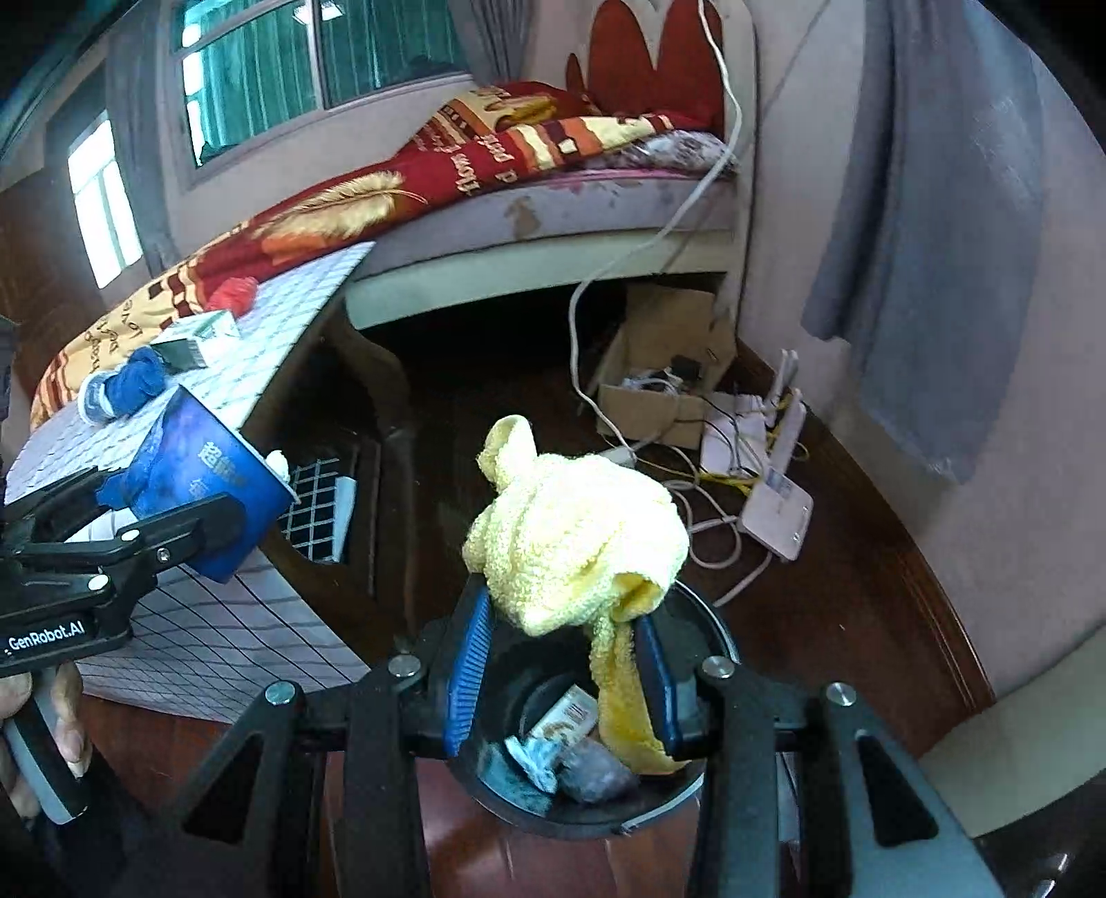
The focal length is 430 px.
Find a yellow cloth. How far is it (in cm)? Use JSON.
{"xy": [581, 539], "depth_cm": 9.3}
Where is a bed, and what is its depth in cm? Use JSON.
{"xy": [484, 166], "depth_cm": 54.5}
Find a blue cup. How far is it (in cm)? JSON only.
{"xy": [222, 484], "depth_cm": 11.6}
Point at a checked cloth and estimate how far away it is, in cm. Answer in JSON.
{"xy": [229, 636], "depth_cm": 27.6}
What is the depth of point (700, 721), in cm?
6.4
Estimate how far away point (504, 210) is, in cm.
60.5
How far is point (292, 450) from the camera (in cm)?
74.1
